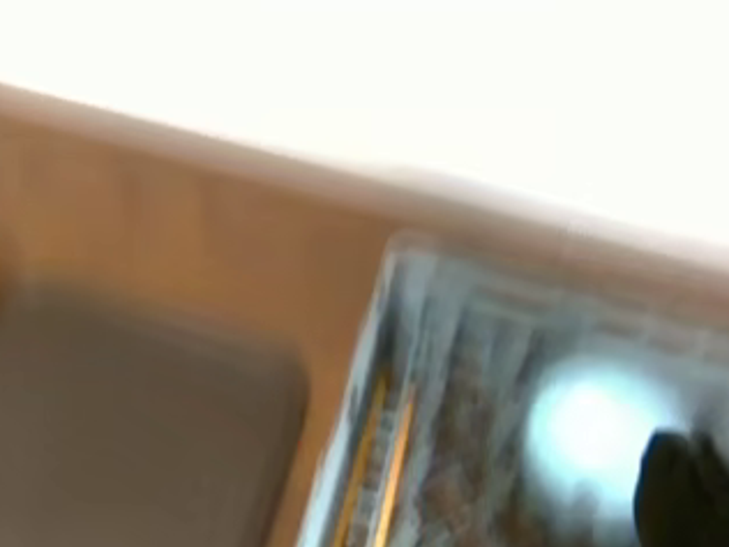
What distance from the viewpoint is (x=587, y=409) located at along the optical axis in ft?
1.772

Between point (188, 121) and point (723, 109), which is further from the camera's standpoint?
point (188, 121)

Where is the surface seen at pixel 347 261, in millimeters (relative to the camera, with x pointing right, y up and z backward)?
(-19, 12, -726)

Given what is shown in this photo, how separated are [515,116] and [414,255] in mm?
187

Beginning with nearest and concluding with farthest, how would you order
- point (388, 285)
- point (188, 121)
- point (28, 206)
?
point (388, 285) → point (28, 206) → point (188, 121)

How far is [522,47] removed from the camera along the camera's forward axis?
651 millimetres

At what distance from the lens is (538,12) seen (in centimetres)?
62.6

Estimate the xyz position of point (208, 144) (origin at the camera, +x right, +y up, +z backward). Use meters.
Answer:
(-0.171, 0.142, -0.800)

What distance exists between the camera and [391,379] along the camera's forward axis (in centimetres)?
63.5

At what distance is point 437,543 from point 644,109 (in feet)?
1.309

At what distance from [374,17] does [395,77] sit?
0.063 meters

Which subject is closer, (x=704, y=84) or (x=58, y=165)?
(x=704, y=84)

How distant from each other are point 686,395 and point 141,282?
46.5 centimetres

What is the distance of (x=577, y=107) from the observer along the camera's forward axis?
0.682 m

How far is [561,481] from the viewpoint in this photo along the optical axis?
1.761 feet

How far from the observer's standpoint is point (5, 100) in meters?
0.798

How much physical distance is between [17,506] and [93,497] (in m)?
0.055

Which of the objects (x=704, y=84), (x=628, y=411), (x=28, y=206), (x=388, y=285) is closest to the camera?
(x=628, y=411)

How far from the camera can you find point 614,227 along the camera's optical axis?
0.772 meters

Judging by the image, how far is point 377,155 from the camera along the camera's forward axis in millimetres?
769

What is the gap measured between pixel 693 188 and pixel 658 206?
0.115 ft

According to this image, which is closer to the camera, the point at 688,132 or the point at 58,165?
the point at 688,132

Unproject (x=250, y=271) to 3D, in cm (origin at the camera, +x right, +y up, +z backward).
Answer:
(-10.9, 0.3, -70.0)
